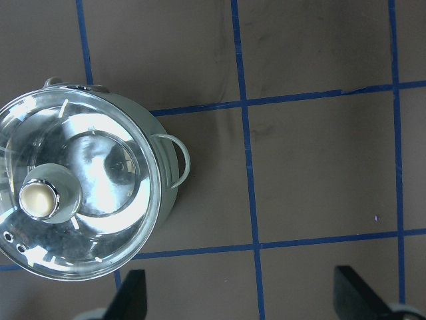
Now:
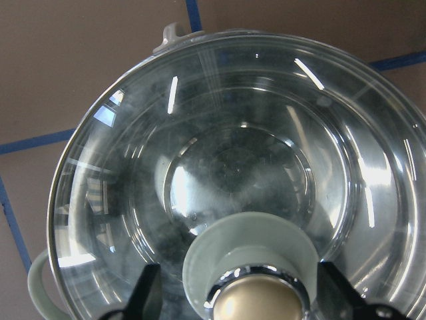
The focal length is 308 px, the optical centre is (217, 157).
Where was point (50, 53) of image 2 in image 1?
[4, 82]
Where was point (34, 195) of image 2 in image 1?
out of view
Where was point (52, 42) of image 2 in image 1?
[5, 76]
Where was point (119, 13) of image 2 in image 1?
[45, 64]
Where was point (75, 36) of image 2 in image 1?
[19, 74]
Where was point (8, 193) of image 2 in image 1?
out of view
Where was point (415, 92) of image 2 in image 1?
[213, 126]
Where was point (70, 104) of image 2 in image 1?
hidden
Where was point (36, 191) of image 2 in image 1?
out of view
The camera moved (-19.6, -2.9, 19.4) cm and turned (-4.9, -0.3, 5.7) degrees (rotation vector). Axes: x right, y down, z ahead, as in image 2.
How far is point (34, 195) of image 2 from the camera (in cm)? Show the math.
In image 1: out of view, so can't triangulate
Depth: about 32.2 cm
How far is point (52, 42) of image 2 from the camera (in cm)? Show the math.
In image 1: (5, 76)
Lens distortion: small
Corrected for the turn = (5, 76) rotated by (4.9, 0.3, -5.7) degrees = (-6, 70)
Parallax in x = -6 - 52 = -58 px
Pixels from centre = -6 - 217 = -223 px
Depth = (focal length * move right - pixels from centre * move ahead) / parallax = (308 * (-19.6) - (-223) * 19.4) / (-58) = (-6036.8 - (-4326.2)) / (-58) = -1710.6 / (-58) = 29.5 cm
